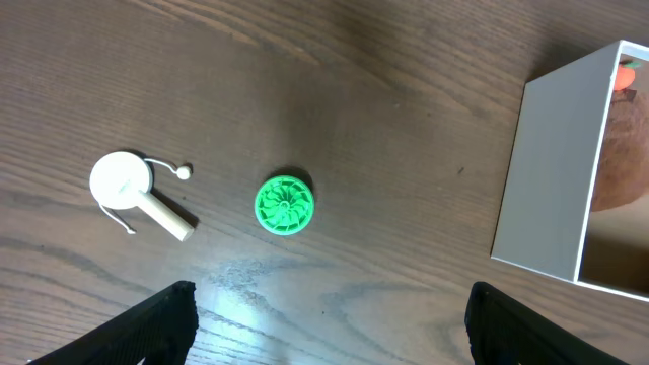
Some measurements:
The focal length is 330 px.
TCP lateral offset to the box at (553, 173): Right by 19.3 centimetres
the box at (553, 173) depth value: 27.7 centimetres
